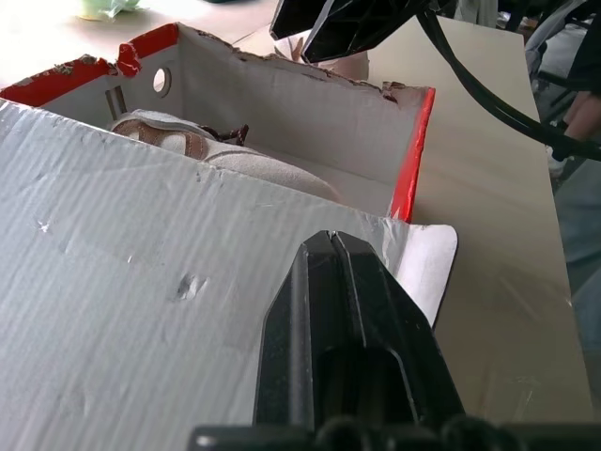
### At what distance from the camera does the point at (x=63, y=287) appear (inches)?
4.1 inches

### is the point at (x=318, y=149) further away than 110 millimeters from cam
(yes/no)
Yes

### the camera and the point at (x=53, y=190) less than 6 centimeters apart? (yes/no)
No

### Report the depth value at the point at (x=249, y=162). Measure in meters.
0.168 meters

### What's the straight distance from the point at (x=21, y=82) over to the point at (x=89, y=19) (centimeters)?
36.5 centimeters

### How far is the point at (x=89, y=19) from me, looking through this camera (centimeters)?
42.4 centimeters

